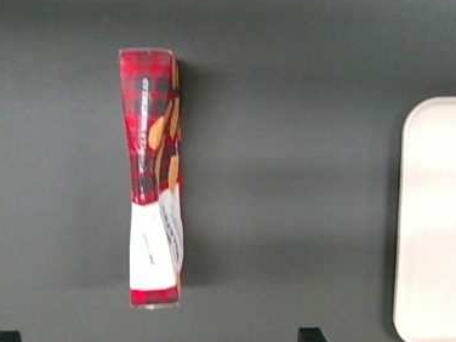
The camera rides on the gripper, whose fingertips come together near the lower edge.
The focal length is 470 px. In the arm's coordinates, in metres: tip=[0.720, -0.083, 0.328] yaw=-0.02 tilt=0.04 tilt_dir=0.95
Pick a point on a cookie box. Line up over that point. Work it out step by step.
Cookie box: pixel (154, 195)
Going straight down, the gripper lands at: (169, 205)
Offset right in the image ≈ -0.011 m
Offset up in the image ≈ 0.015 m
Image right, in the arm's axes = (cos(yaw), sin(yaw)) = (cos(-0.02), sin(-0.02)) = (1.000, -0.020)
Image up, in the arm's axes = (-sin(yaw), cos(yaw)) = (0.020, 1.000)
Move = offset right × image right + offset up × image up = -0.011 × (1.000, -0.020) + 0.015 × (0.020, 1.000) = (-0.011, 0.015) m
New position = tip + move = (0.720, -0.083) + (-0.011, 0.015) = (0.709, -0.068) m
Distance to move = √((-0.011)² + 0.015²) = 0.019 m
Lined up before moving (within 0.02 m)? 0.019 < 0.02, so yes
